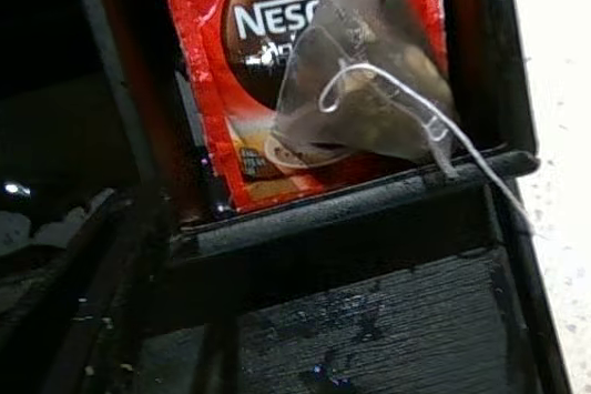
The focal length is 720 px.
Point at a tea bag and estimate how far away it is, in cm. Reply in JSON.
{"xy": [367, 99], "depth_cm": 16.4}
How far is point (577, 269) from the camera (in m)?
0.226
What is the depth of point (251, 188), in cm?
19.8
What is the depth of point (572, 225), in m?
0.226
